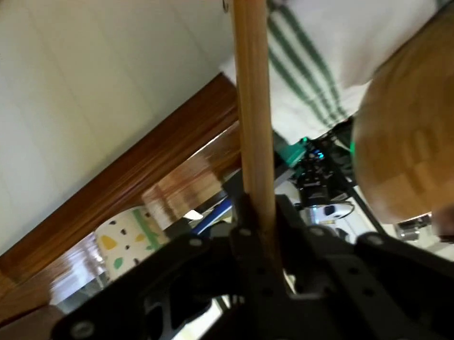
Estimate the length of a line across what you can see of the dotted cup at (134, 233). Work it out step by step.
True span ≈ 6.1 cm
Opposite edges: (102, 257), (154, 219)
Span in pixels = √((154 - 102)² + (257 - 219)²) = 64 px
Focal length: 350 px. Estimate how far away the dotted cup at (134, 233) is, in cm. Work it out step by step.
Distance = focal length × true span / span in pixels = 350 × 6.1 / 64 = 33.4 cm
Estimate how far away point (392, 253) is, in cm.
11.2
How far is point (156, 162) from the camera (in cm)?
30.0
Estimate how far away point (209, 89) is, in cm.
27.6
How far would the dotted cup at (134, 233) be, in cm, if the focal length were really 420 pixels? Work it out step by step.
Distance = focal length × true span / span in pixels = 420 × 6.1 / 64 = 40.0 cm
